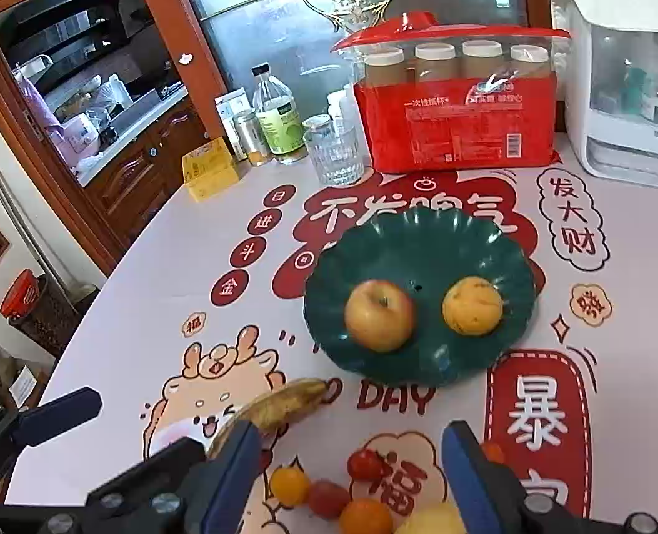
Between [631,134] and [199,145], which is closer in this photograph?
[631,134]

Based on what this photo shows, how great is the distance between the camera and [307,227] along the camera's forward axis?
540mm

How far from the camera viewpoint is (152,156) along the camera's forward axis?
1.573m

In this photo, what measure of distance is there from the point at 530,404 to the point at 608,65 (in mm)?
443

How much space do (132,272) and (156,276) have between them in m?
0.078

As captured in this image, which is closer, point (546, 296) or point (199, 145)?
point (546, 296)

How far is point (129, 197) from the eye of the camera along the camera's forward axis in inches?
56.96

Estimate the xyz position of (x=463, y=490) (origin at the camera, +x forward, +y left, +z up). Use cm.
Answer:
(7.8, -3.3, -5.4)

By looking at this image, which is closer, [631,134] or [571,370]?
[571,370]

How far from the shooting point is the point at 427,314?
0.369m

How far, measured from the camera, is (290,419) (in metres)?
0.323

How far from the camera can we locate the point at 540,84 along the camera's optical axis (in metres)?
0.418

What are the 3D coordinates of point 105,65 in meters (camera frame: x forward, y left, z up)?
(1.729, 1.298, 1.234)

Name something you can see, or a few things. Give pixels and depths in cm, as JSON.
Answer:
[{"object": "green plate", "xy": [512, 255], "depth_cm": 37.3}, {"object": "yellow fruit", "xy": [473, 306], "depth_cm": 31.0}, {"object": "spotted banana", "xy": [287, 401], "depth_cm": 31.7}, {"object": "apple", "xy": [379, 315], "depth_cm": 32.3}]

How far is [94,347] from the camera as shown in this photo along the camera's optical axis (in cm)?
50.2

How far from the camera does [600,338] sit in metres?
0.298

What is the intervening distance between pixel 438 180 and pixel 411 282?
214 millimetres

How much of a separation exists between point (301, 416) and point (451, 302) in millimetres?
173
